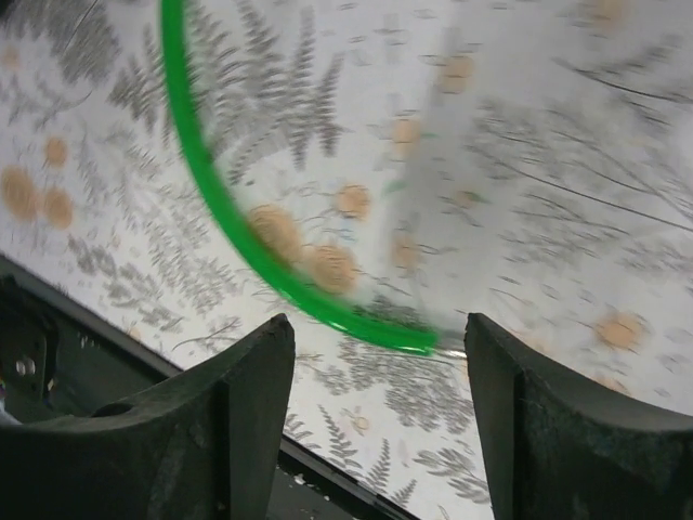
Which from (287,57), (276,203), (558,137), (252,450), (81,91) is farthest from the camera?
(81,91)

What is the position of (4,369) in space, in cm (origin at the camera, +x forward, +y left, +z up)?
(39.6, 27.6, -8.9)

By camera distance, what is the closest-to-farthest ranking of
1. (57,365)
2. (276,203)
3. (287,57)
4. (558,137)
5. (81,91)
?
(558,137), (287,57), (276,203), (81,91), (57,365)

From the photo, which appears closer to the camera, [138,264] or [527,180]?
[527,180]

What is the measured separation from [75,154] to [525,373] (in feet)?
1.067

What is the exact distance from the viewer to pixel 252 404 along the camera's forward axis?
10.3cm

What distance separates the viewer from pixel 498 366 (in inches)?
4.07

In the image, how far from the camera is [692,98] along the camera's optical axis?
168 mm

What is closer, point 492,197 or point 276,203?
point 492,197

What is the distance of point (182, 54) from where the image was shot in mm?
263

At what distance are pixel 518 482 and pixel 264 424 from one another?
5.9cm

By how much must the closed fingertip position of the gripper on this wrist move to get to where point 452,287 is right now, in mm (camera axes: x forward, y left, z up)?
(77, -41, 7)

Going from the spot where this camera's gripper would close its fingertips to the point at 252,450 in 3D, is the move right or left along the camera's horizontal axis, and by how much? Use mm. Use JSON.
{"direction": "left", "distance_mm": 31}

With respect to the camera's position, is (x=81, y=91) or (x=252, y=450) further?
(x=81, y=91)

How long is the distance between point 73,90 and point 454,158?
9.79 inches

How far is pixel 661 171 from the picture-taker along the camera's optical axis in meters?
0.177

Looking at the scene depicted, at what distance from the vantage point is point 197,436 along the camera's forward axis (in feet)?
0.243

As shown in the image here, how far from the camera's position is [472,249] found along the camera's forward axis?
21.7 cm

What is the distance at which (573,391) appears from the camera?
81mm

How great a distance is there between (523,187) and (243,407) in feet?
0.515

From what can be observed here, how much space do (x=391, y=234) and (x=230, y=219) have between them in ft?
0.312

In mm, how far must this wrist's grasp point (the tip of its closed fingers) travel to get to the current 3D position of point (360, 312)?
103

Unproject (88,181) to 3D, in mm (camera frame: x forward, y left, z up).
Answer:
(320, 169, 51)

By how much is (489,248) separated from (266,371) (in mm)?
135

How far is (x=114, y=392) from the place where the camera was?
355 millimetres

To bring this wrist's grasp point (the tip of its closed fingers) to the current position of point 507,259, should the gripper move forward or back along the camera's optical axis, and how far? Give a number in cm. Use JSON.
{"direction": "forward", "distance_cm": 6.2}

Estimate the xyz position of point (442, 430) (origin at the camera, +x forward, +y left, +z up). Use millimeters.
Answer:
(245, -51, -91)
